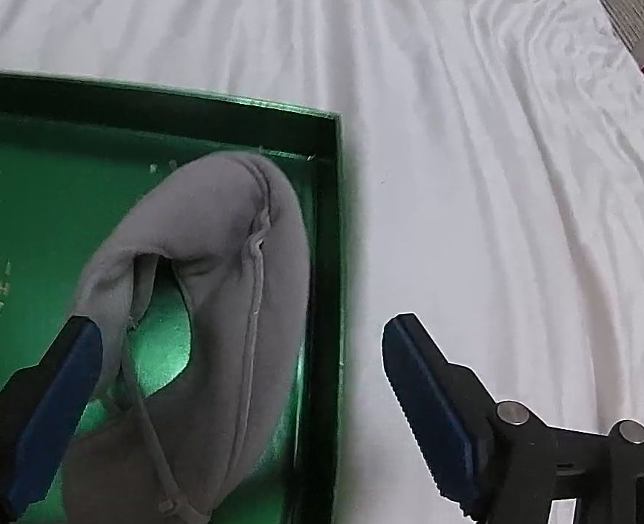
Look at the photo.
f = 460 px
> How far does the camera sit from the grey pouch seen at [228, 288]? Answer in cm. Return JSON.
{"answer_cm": 13.5}
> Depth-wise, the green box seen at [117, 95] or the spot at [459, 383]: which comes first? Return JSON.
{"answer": "spot at [459, 383]"}
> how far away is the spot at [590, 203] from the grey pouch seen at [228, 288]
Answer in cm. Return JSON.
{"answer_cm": 18.8}
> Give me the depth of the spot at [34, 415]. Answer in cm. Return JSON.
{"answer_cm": 6.7}
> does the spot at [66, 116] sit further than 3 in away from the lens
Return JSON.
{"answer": true}
